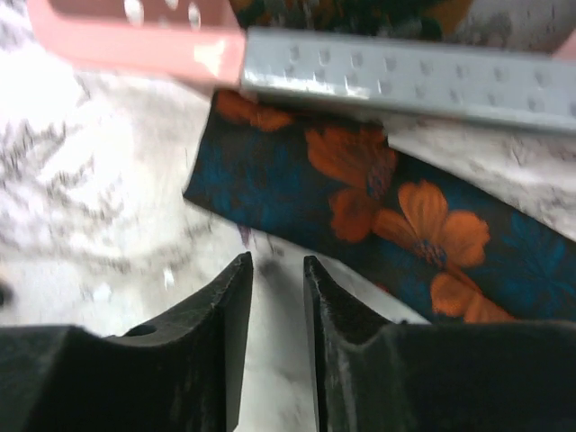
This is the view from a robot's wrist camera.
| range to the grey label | 0.066 metres. |
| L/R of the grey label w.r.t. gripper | Right. |
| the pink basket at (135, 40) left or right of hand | Left. |
